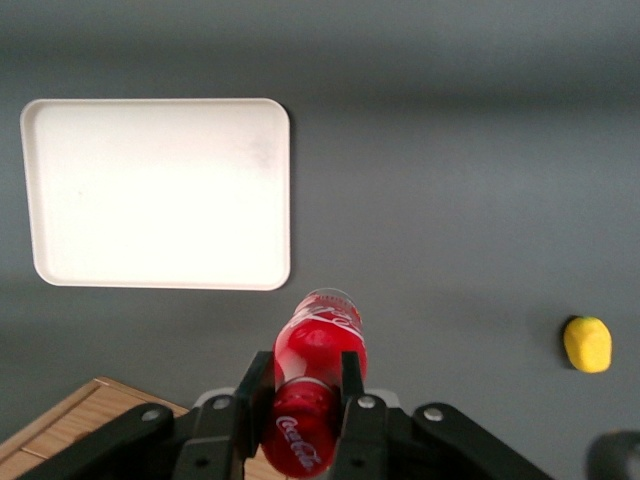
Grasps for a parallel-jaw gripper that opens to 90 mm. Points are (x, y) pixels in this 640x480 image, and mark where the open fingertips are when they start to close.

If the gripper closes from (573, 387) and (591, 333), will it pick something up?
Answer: No

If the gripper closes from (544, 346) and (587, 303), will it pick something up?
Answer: No

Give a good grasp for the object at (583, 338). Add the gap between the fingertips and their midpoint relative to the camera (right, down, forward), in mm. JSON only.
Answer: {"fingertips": [[560, 361], [605, 320]], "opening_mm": 85, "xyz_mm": [369, 144, 547]}

